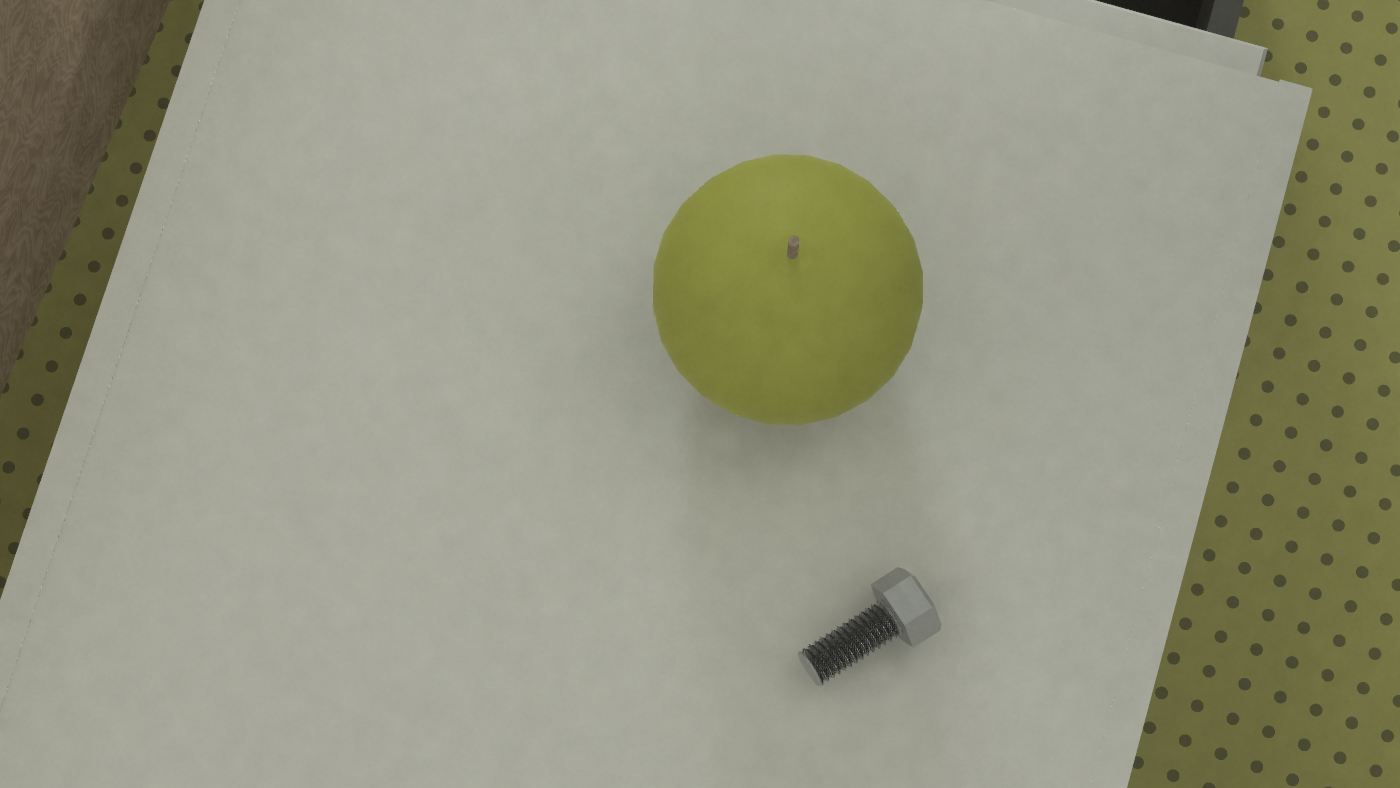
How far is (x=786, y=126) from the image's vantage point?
1.029 m

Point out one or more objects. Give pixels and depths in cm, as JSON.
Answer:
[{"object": "bolt", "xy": [875, 626], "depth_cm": 98.5}]

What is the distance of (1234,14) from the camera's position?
1.210 meters

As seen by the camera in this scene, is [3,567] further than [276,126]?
Yes

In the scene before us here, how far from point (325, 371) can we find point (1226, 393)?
21.5 centimetres

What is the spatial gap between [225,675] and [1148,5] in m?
0.445

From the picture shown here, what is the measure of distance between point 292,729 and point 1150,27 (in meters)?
0.273

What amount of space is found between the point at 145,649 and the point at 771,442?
0.510ft

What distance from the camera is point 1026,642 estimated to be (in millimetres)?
997

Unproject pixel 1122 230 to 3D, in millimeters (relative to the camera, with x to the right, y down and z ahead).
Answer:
(102, -39, 1024)

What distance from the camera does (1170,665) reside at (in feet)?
4.161

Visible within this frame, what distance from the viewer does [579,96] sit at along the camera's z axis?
1030mm

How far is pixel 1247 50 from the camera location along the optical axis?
1.047m

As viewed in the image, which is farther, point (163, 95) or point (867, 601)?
point (163, 95)

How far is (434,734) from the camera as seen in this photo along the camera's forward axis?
3.245 feet

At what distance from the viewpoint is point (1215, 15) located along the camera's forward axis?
3.971 ft

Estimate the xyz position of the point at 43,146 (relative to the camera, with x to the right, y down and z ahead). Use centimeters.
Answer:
(-19.0, -7.2, 122.7)
